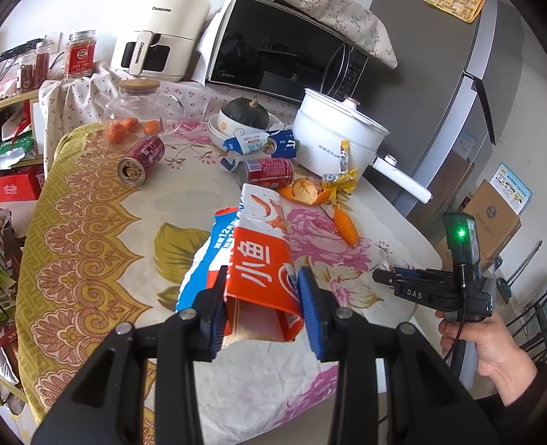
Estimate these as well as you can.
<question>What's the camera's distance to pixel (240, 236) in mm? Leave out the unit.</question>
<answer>121</answer>
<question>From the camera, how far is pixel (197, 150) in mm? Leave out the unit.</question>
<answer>406</answer>
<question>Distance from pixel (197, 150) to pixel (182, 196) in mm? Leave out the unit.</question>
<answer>157</answer>
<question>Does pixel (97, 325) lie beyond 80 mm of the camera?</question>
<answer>yes</answer>
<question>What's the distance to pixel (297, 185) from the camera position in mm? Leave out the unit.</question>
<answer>396</answer>
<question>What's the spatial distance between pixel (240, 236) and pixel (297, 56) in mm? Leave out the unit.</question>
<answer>564</answer>
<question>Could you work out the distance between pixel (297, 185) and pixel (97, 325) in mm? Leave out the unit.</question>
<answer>368</answer>
